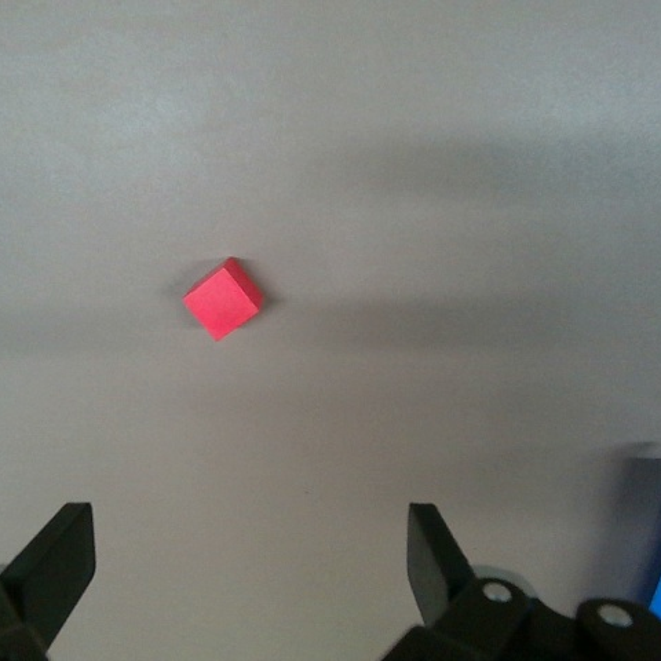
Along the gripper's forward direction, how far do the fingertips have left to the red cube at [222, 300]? 163 mm
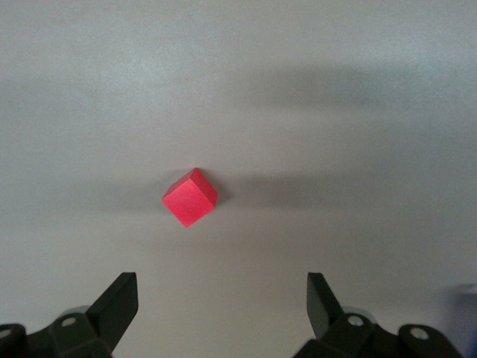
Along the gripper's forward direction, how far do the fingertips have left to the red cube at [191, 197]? 76 mm
